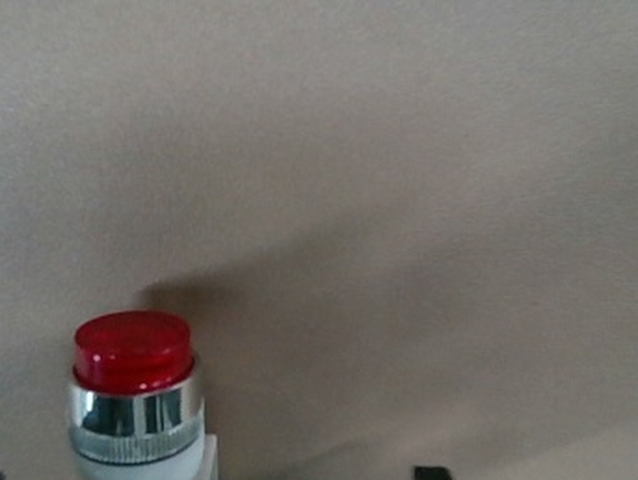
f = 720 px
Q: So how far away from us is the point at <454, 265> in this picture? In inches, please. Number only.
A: 6.2
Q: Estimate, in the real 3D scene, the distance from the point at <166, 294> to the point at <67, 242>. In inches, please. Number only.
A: 1.0
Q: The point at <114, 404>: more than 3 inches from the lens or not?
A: Yes
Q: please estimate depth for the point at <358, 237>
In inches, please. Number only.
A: 6.1
